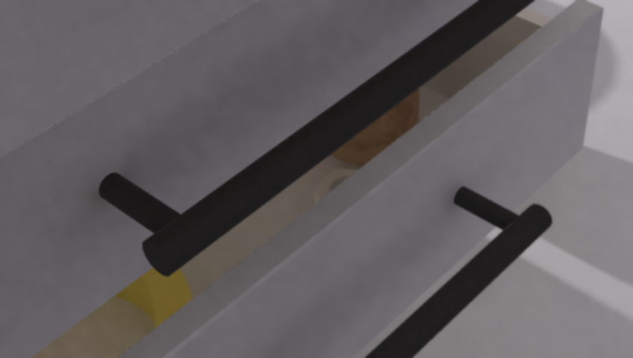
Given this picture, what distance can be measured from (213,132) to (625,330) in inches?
12.87

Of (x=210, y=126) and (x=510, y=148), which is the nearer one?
(x=210, y=126)

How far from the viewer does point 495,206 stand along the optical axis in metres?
0.42

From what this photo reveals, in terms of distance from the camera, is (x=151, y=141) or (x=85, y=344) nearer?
(x=151, y=141)

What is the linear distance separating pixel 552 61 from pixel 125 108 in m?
0.21

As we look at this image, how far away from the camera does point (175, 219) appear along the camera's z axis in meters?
0.28

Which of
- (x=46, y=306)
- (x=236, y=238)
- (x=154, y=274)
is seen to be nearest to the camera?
(x=46, y=306)

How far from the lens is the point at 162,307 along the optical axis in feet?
1.35

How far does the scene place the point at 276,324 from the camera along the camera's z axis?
0.37 metres

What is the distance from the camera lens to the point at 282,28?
32.5cm

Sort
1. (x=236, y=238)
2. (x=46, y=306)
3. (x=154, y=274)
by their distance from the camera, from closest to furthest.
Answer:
(x=46, y=306) → (x=154, y=274) → (x=236, y=238)

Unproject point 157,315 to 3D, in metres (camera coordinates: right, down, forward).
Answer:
(-0.058, 0.050, 0.408)

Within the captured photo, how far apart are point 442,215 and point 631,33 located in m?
0.40

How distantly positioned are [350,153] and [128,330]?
12.8 cm

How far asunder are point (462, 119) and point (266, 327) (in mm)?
107

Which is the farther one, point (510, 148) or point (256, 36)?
point (510, 148)

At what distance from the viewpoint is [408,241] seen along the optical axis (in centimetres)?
41.5

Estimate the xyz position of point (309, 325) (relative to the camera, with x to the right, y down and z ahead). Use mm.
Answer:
(-2, 51, 385)

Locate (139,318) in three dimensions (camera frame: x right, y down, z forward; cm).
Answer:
(-7.0, 5.5, 44.0)

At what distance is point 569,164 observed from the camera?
0.67m

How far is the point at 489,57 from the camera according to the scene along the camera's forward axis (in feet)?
1.65

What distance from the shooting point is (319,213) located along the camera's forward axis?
37.2 cm

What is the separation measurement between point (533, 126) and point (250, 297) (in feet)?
0.53
